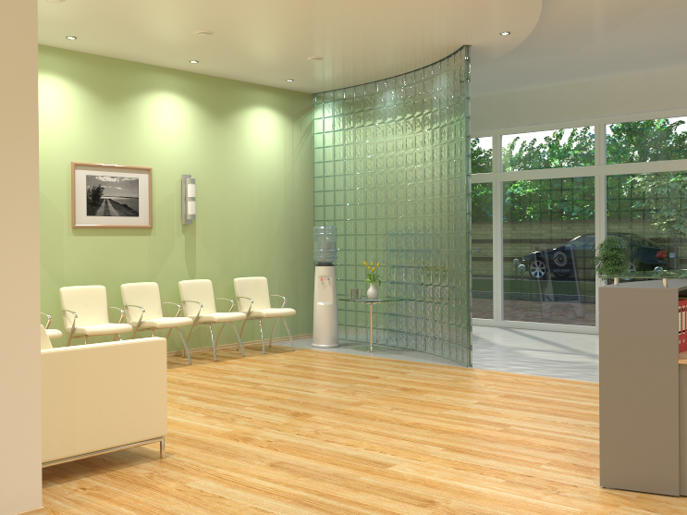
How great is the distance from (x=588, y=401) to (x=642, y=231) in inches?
193

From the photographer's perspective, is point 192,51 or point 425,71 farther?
point 425,71

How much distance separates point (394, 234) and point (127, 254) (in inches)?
127

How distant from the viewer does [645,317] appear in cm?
428

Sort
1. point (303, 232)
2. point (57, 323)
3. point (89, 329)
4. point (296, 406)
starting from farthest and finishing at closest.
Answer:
point (303, 232) → point (57, 323) → point (89, 329) → point (296, 406)

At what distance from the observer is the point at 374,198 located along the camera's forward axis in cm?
1047

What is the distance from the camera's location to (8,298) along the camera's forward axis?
3880 millimetres

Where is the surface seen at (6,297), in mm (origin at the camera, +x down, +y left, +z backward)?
(187, 1591, -3870)

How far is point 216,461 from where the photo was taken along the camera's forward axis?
4.99 m

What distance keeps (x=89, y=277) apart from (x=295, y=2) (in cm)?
380

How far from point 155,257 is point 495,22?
4.54 metres

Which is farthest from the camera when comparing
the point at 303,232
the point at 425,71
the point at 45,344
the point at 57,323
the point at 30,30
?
the point at 303,232

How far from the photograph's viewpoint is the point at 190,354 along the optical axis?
31.8 feet

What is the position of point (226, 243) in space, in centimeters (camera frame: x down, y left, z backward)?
(-17, 145, -1015)

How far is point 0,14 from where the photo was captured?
3830mm

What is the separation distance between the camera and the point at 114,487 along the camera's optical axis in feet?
14.7

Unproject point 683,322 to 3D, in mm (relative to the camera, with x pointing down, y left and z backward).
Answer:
(355, -1870, -4513)

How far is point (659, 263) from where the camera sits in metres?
10.8

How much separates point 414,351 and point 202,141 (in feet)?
11.8

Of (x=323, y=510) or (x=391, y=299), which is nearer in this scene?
(x=323, y=510)

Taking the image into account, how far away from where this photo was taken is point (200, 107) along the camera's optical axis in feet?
32.3

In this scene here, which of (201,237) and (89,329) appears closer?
(89,329)

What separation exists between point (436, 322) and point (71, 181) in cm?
428
